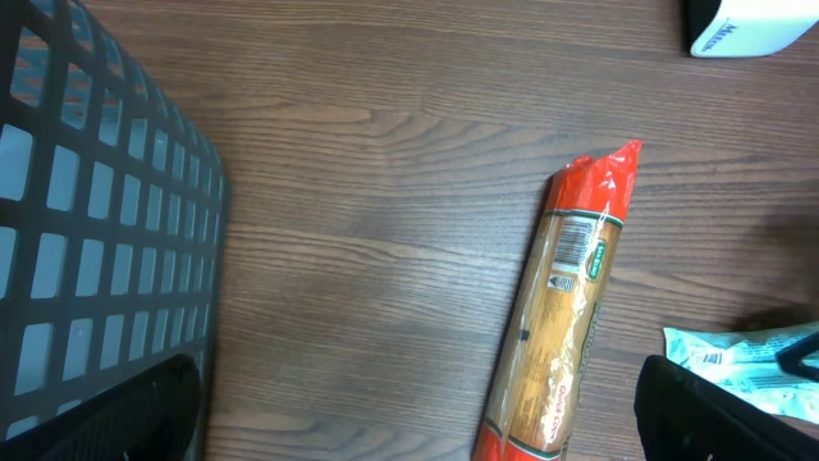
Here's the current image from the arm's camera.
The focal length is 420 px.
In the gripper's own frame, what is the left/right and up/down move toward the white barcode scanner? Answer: right 0.280 m, up 0.074 m
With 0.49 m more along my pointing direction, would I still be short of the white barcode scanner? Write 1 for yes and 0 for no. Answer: 0
